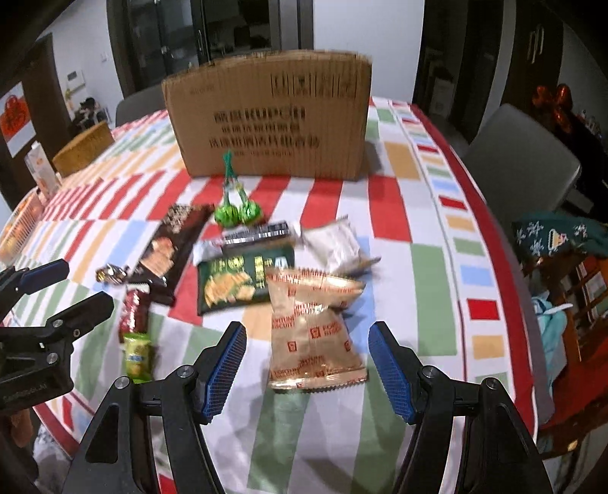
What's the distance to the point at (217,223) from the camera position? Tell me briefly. It's roughly 0.236 metres from the lens.
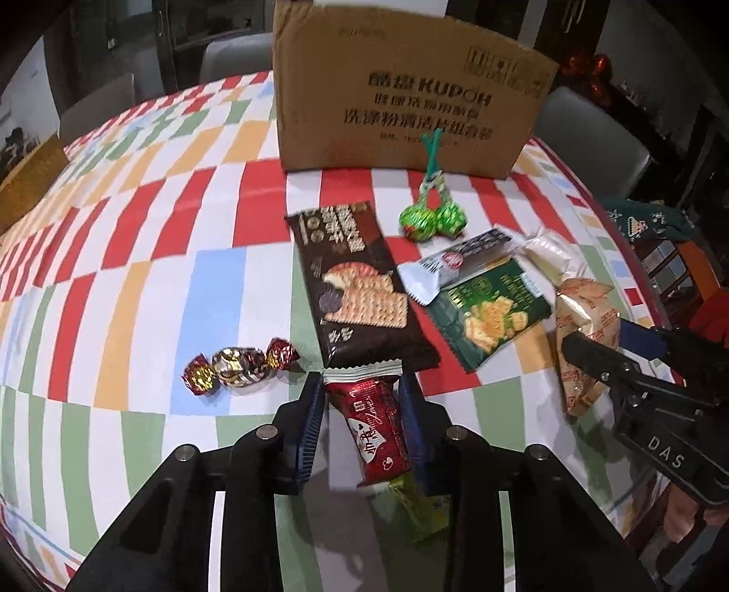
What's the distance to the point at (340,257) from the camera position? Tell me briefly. It's roughly 0.158 metres from the lens.
